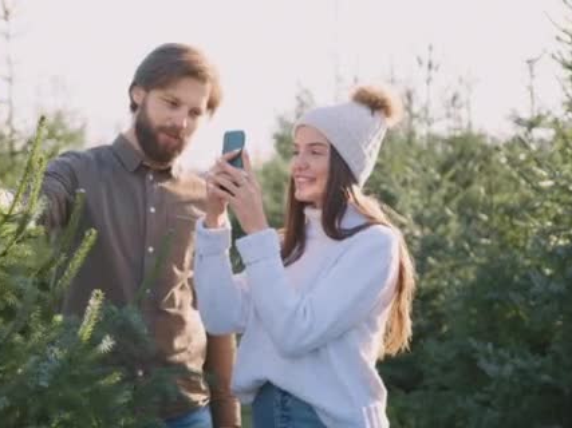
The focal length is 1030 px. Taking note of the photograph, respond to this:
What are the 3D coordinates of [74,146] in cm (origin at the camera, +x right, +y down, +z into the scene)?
(-294, -94, 1425)

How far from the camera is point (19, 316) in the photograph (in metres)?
2.37

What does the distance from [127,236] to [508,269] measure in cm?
319

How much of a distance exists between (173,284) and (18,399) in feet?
4.99

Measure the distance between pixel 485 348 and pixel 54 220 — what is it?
2980 millimetres

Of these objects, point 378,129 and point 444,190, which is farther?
point 444,190

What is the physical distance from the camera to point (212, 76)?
4.11 meters

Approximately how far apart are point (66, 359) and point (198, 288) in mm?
915

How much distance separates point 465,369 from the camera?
653 centimetres

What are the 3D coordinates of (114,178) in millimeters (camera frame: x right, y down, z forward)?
(-676, -140, 4049)

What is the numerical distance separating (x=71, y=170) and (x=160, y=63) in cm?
54

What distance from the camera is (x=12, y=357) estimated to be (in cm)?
245

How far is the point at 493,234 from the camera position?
7995 mm

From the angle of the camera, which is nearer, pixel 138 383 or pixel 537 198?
pixel 138 383

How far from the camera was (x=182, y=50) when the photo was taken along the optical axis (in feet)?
13.1

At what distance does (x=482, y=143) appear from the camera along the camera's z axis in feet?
40.8

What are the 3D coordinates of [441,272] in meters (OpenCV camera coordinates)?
(1.35, 0.51, 9.02)

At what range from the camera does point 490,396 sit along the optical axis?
5817 mm

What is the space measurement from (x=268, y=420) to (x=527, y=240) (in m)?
4.55

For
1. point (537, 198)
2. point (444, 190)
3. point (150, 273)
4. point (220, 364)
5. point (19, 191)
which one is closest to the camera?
point (19, 191)

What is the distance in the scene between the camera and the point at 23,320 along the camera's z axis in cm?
239

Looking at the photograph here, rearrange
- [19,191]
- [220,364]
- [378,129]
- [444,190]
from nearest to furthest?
[19,191], [378,129], [220,364], [444,190]

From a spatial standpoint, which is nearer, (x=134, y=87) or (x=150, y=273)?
(x=150, y=273)
